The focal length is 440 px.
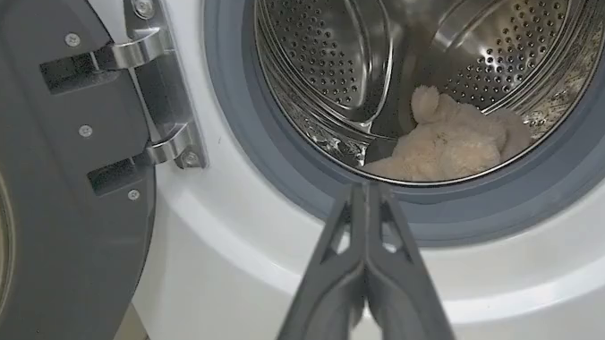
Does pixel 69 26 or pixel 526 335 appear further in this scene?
pixel 526 335

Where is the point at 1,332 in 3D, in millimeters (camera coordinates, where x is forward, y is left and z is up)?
(326, 204, -111)

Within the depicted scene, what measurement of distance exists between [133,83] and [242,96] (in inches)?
2.96

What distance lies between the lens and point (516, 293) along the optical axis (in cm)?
39.4

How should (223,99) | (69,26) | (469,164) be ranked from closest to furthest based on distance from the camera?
1. (69,26)
2. (223,99)
3. (469,164)

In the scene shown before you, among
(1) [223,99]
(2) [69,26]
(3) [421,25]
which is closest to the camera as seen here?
(2) [69,26]

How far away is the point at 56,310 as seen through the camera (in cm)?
34.1

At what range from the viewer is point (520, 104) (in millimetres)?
655

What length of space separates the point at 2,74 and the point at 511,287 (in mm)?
424

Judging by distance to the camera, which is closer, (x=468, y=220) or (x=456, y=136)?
(x=468, y=220)

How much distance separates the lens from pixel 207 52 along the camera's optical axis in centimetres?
34.0

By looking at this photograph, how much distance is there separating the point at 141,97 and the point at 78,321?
0.175 meters

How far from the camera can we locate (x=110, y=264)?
349mm

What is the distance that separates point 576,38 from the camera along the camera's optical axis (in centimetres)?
59.1

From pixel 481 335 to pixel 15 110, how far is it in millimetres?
417

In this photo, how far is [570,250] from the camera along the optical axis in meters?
0.365

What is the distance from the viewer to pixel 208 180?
1.321 ft

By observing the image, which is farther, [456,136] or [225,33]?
[456,136]

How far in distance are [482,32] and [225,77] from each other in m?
0.463

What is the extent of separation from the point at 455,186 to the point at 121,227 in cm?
30.5

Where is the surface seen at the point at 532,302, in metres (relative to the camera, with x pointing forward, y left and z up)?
(0.384, -0.214, -0.127)

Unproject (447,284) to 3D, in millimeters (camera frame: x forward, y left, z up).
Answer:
(411, -140, -113)

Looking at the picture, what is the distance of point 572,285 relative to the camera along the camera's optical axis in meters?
0.368
